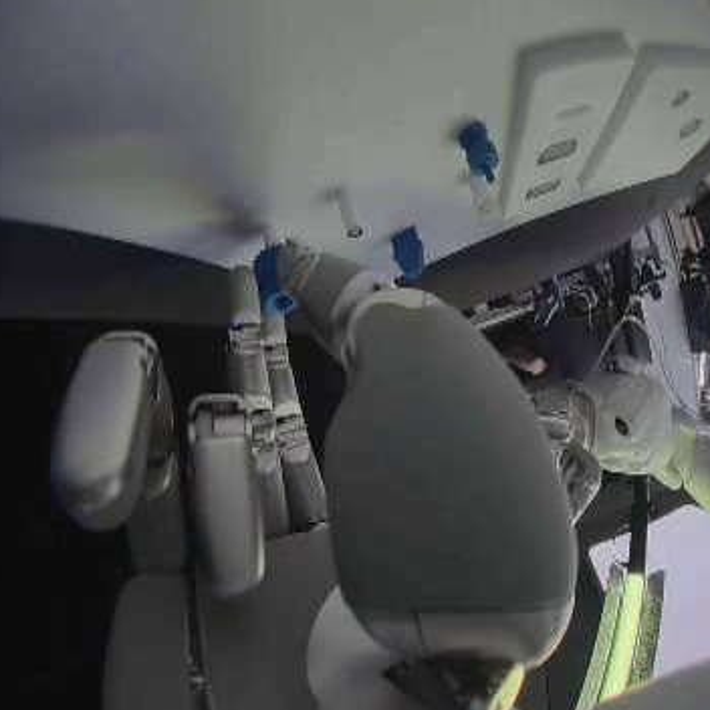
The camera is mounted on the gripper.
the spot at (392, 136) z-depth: 98 mm
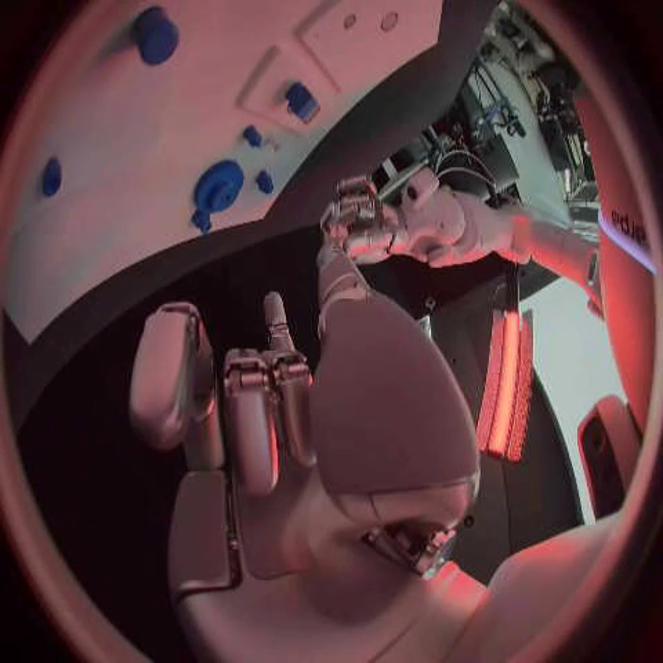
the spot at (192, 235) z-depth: 207 mm
